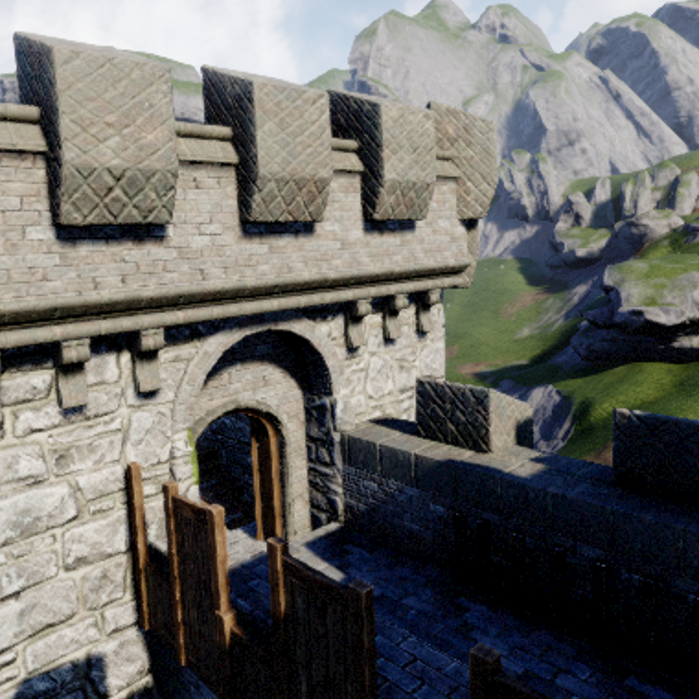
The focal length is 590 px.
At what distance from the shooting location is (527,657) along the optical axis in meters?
7.35

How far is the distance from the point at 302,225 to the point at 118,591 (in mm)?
5700

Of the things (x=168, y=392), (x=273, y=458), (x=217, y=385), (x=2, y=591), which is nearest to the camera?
(x=2, y=591)

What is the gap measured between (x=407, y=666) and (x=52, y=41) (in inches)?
283

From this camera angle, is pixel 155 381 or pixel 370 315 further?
pixel 370 315

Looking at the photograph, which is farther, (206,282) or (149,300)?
(206,282)

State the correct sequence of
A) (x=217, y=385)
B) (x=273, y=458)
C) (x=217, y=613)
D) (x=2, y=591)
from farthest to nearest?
1. (x=273, y=458)
2. (x=217, y=385)
3. (x=2, y=591)
4. (x=217, y=613)

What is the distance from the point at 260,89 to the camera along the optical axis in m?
7.35

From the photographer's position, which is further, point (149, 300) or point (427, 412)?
point (427, 412)

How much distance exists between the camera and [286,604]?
5410 millimetres

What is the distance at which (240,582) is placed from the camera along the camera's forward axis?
6.93 meters

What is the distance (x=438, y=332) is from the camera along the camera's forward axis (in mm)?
12347

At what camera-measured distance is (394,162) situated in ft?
30.7

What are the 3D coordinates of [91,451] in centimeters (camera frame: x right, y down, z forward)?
(-329, 128, 718)

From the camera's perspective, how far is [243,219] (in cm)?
783

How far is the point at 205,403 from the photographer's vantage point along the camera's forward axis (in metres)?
9.21

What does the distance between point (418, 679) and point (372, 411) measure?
19.3 ft

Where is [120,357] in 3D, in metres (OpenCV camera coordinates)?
(-2.99, 0.10, 7.35)

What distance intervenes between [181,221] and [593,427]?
40.9m

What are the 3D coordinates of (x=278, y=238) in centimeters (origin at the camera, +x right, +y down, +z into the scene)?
(-106, -164, 845)

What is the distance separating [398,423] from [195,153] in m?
5.83

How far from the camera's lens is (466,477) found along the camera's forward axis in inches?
340

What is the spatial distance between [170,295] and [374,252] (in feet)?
13.0
